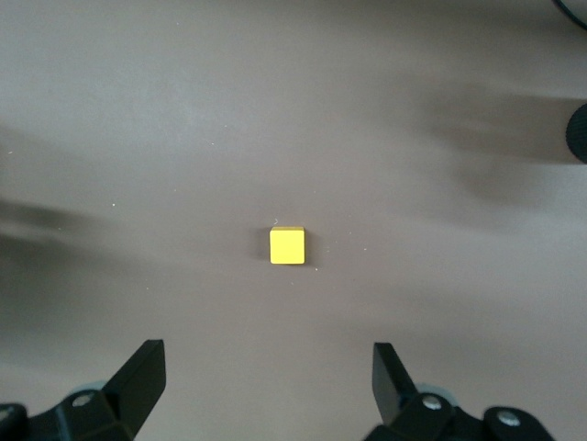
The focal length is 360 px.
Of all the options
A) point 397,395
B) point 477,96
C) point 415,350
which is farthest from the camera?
point 415,350

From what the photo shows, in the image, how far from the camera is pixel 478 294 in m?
0.56

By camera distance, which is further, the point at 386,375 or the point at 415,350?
the point at 415,350

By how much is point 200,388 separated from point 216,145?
405mm

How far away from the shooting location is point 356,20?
52.8 cm

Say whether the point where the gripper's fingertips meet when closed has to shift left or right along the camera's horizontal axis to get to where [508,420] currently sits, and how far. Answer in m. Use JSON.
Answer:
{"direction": "right", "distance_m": 0.068}

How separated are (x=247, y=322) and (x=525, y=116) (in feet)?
1.77

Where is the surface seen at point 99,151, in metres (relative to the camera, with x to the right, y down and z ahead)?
(-0.314, -0.113, 0.563)

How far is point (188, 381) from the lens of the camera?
1.960 feet

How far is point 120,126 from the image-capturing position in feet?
1.83

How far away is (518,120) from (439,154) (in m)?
0.13

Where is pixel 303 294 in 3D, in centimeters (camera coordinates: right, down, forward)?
(1.2, 11.7, 57.5)

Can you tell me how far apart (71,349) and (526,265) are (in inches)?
29.95

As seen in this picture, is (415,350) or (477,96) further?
(415,350)

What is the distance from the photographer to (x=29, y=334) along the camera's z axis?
59.9 centimetres

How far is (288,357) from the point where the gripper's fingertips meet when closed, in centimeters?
45.4

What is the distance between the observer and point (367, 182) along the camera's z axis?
552mm

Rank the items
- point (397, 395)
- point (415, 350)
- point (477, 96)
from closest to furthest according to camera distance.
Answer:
point (397, 395)
point (477, 96)
point (415, 350)

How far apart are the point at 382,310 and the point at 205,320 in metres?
0.29

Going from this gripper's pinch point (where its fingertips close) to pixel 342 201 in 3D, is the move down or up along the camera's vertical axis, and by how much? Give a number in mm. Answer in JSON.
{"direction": "up", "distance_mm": 91}

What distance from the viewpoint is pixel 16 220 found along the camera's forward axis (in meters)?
0.58

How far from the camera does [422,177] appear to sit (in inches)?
21.59

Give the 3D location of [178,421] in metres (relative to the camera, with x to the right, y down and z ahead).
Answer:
(-0.202, 0.343, 0.606)

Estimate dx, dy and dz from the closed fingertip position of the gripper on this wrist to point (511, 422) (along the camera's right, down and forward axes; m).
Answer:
(0.068, -0.007, -0.071)

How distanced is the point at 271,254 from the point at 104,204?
0.29 metres

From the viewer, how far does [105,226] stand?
57.5 centimetres
